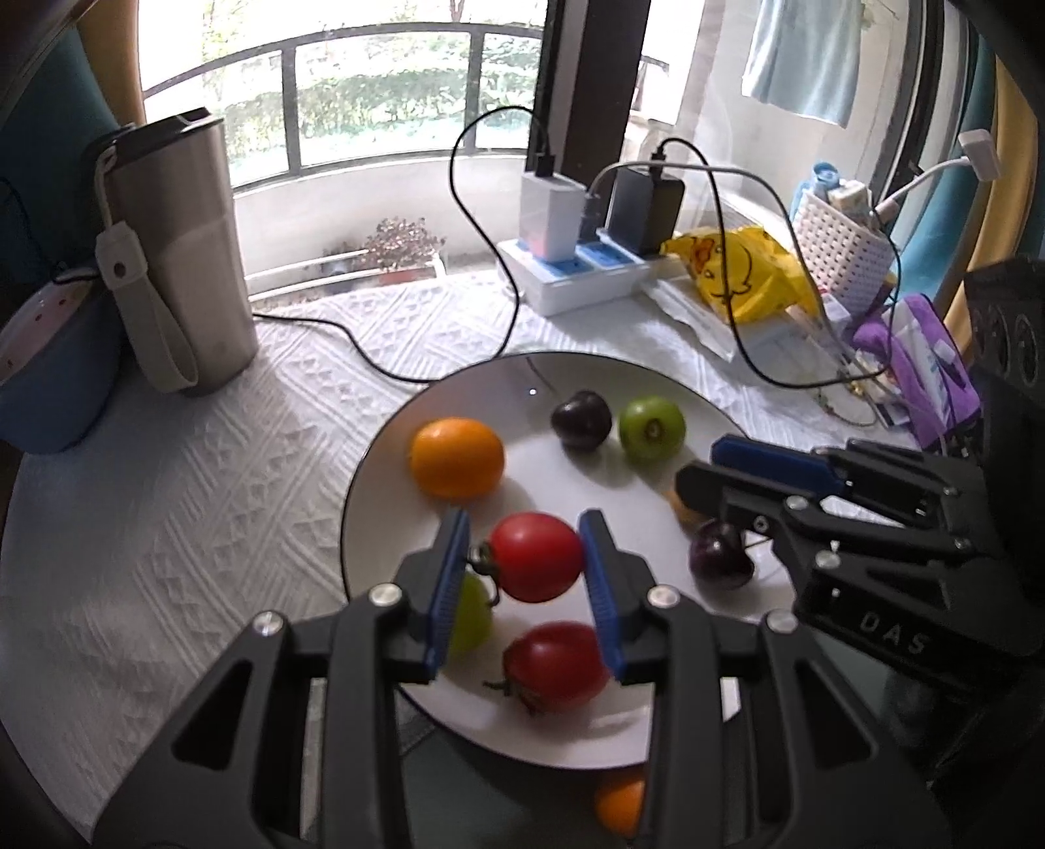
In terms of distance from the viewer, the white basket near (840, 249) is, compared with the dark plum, farther.
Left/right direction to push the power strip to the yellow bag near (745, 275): right.
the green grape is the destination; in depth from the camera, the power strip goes closer
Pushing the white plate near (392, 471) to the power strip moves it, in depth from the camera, farther
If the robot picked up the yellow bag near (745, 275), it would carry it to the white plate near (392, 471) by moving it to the left in the frame.
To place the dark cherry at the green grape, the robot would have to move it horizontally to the left in the image.
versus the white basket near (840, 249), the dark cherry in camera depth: closer
